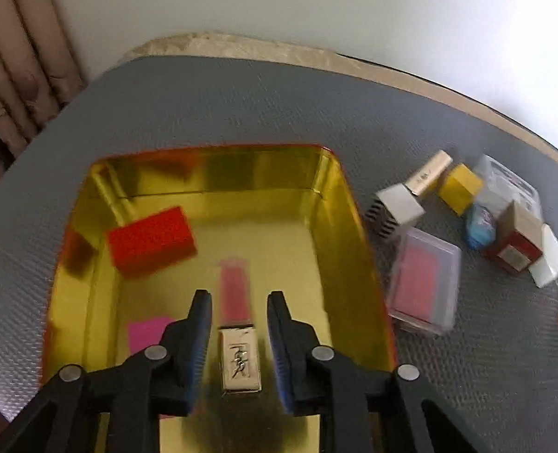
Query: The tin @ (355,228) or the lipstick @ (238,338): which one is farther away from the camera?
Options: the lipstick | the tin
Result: the tin
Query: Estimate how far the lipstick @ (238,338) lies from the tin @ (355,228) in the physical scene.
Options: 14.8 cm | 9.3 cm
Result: 9.3 cm
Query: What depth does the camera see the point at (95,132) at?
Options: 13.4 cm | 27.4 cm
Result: 27.4 cm
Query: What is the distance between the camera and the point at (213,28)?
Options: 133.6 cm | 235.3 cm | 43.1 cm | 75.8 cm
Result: 43.1 cm
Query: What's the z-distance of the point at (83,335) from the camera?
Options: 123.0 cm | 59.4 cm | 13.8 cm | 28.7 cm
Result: 13.8 cm
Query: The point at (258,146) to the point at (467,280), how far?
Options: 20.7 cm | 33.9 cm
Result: 20.7 cm
